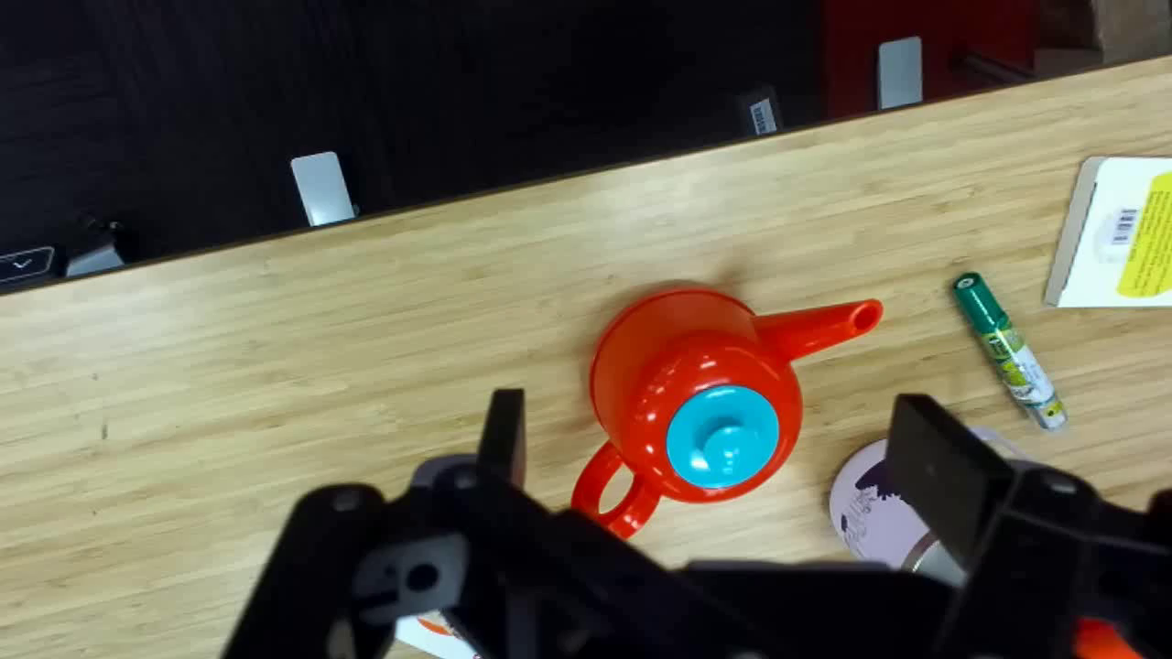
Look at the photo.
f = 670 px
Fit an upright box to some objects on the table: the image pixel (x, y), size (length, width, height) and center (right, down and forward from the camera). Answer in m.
green marker: [1018, 367]; [0.131, 0.022, 0.022]; [0.271, 0.017, 0.432] m

